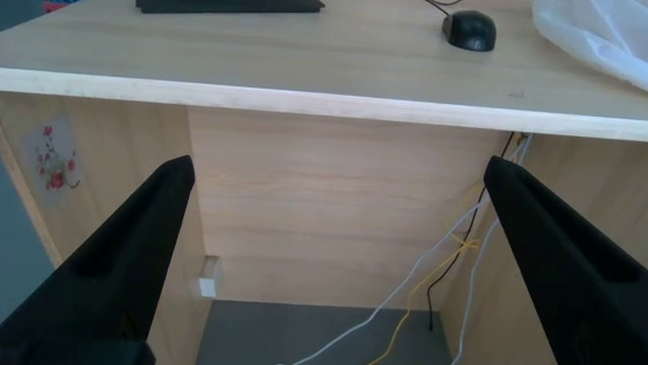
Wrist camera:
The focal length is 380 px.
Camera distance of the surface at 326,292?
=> 43.8 in.
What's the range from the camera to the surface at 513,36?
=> 17.6 in.
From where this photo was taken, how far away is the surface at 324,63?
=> 12.5 in.
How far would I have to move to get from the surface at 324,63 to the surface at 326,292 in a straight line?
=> 35.5 in.
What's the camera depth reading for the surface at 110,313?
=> 3.0 in.
